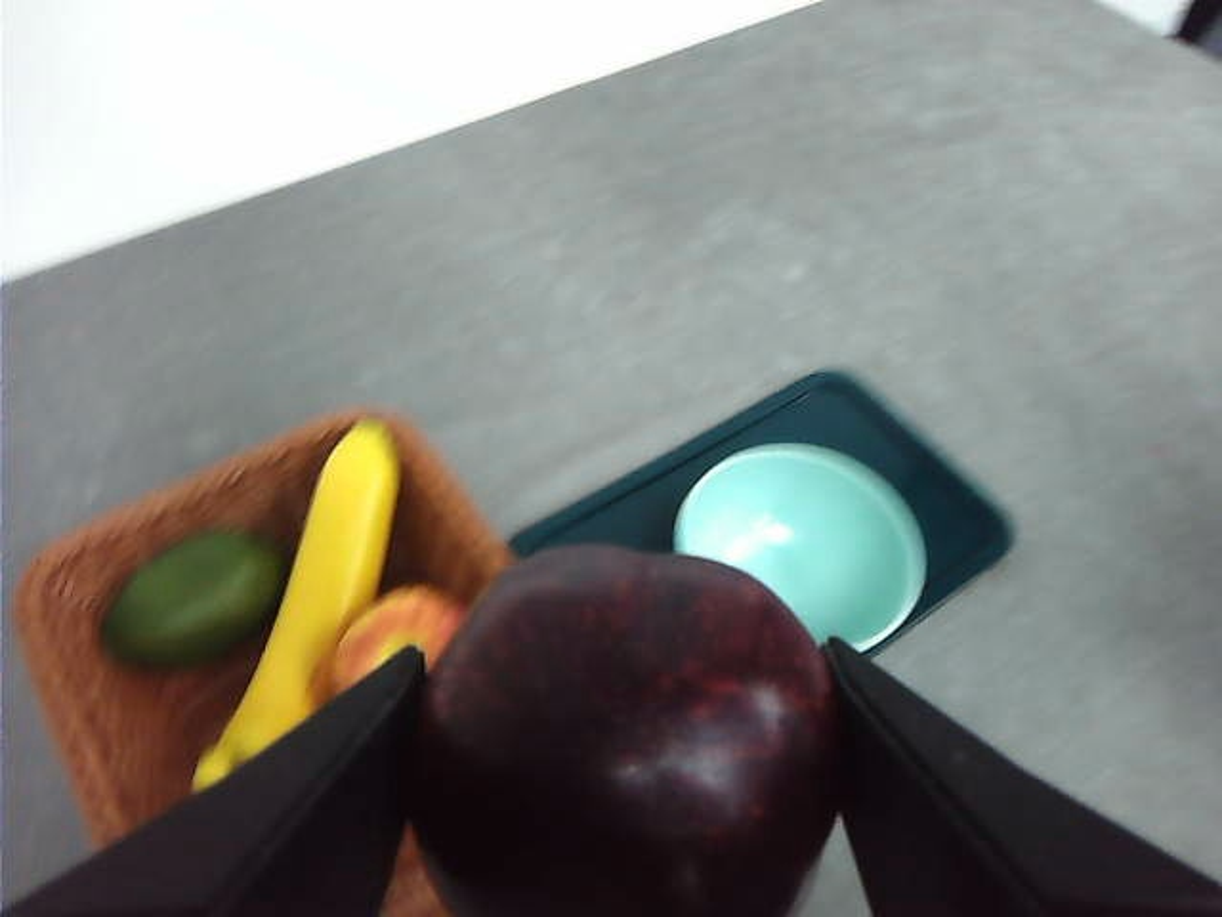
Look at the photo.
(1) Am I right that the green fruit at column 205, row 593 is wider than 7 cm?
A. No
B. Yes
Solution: A
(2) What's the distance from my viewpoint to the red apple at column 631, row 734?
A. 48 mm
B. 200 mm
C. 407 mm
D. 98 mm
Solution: D
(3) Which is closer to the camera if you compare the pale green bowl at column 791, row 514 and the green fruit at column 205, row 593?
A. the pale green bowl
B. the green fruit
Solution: B
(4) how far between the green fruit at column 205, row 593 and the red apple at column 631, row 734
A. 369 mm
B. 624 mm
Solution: A
